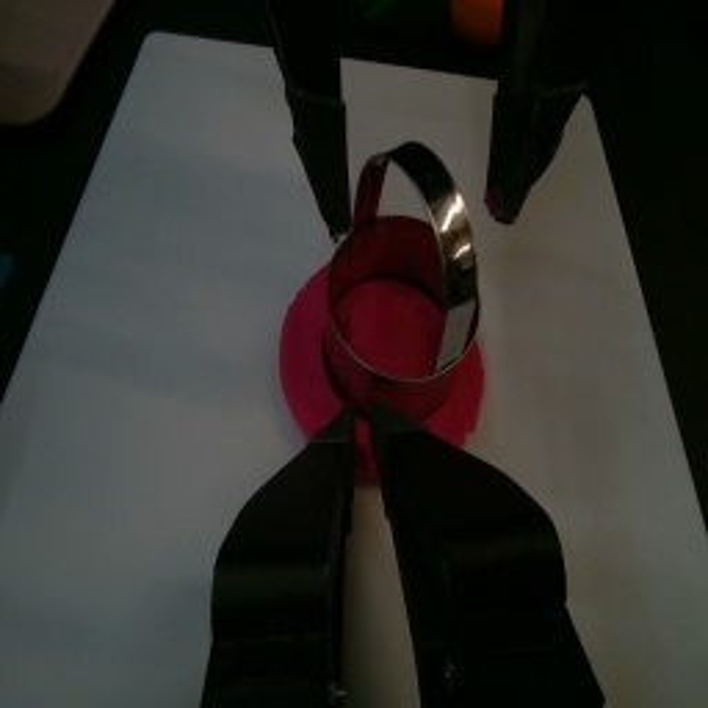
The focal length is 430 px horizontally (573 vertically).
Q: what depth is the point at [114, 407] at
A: Approximately 16.8 cm.
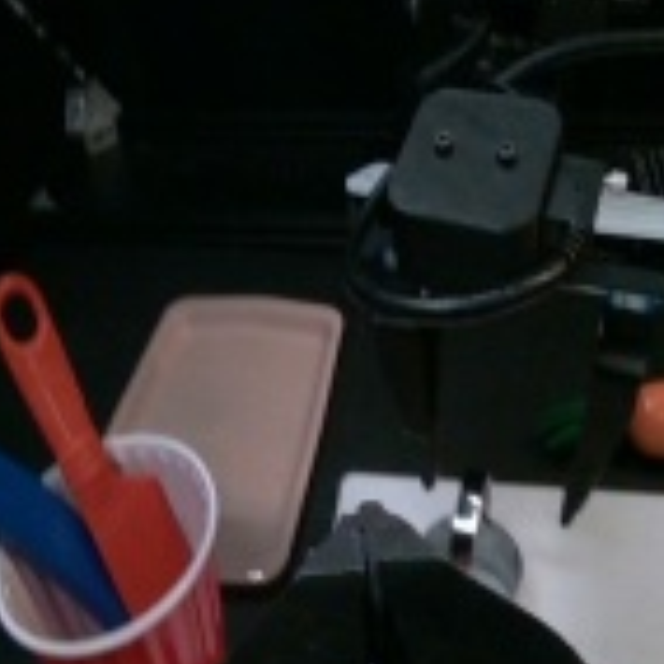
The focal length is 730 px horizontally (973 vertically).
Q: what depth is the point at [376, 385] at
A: Approximately 53.7 cm.
